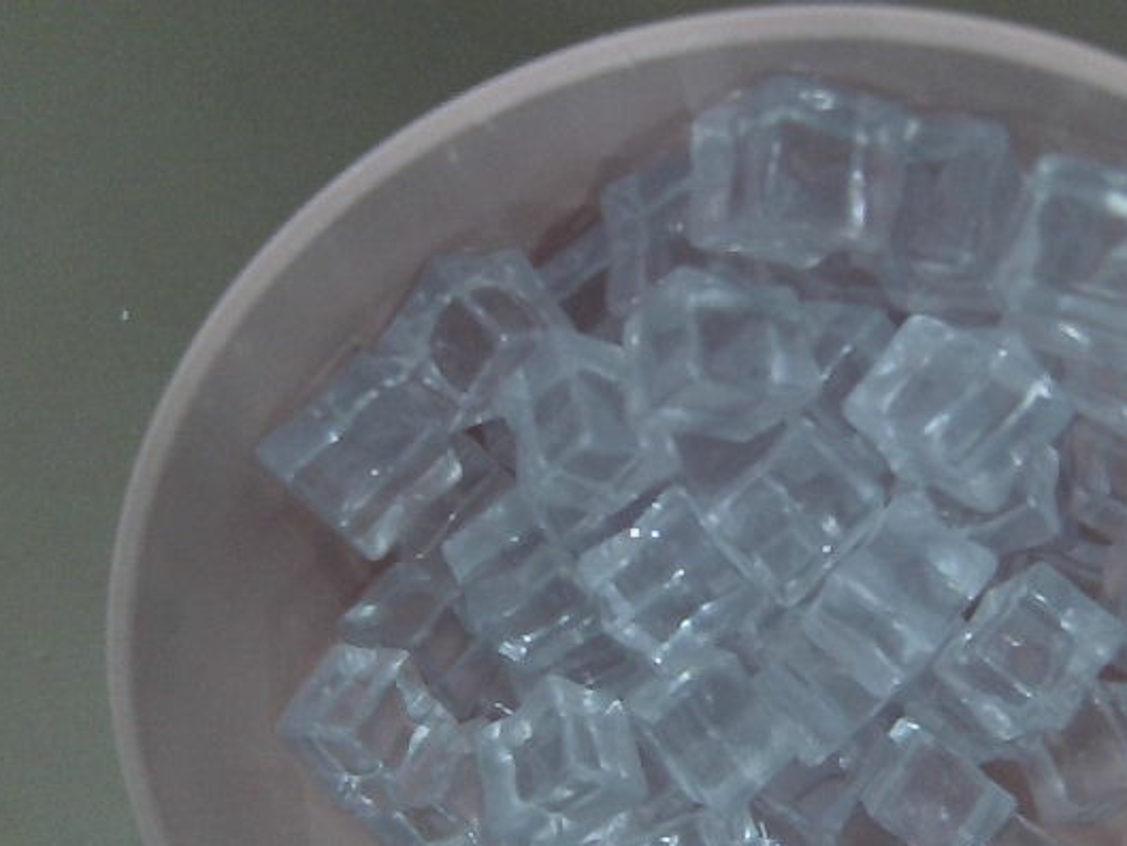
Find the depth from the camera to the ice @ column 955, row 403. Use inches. Approximately 6.3 in
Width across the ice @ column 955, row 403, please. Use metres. Approximately 0.029 m
